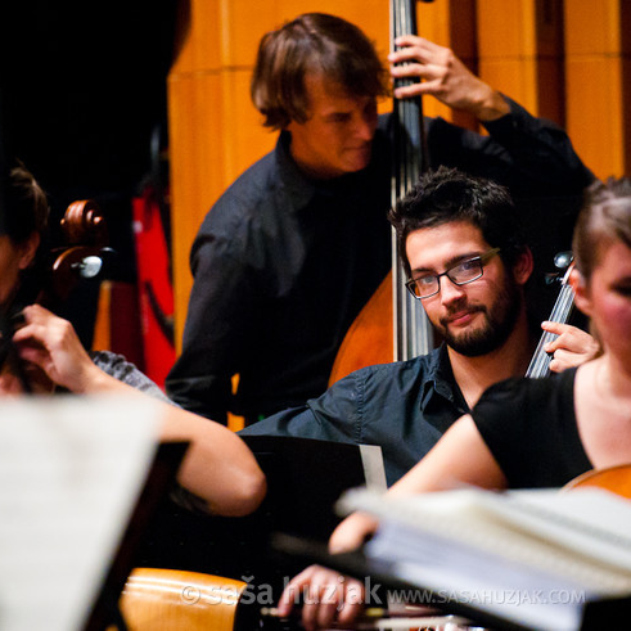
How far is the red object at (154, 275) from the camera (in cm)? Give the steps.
Opposite edges: (147, 188), (163, 385)
Actual size ≈ 32.9 cm
Apparent size = sqrt((163 - 147)^2 + (385 - 188)^2) = 198 px
Focal length ≈ 5320 px
Distance = focal length * actual size / apparent size = 5320 * 32.9 / 198 = 884.0 cm
